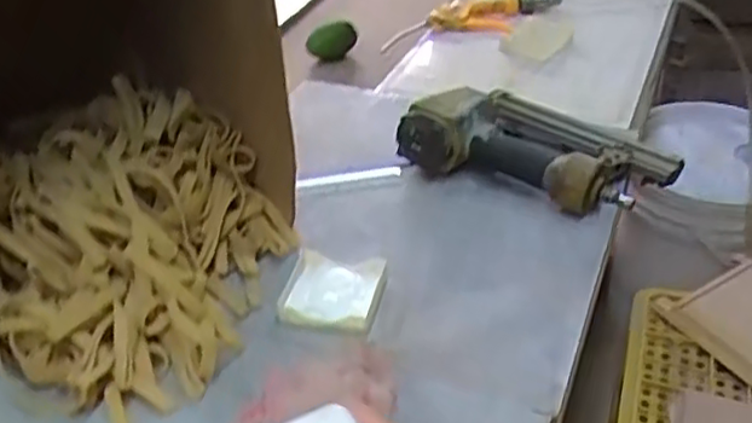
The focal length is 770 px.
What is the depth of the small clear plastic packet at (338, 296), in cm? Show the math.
Opposite edges: (285, 284), (381, 296)
Physical size ≈ 7.9 cm
Apparent size = √((381 - 285)² + (296 - 284)²) = 97 px
Depth = focal length × physical size / apparent size = 770 × 7.9 / 97 = 62.7 cm
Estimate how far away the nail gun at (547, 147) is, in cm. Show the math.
Opposite edges: (407, 109), (671, 184)
Physical size ≈ 27.3 cm
Apparent size = √((671 - 407)² + (184 - 109)²) = 274 px
Depth = focal length × physical size / apparent size = 770 × 27.3 / 274 = 76.7 cm
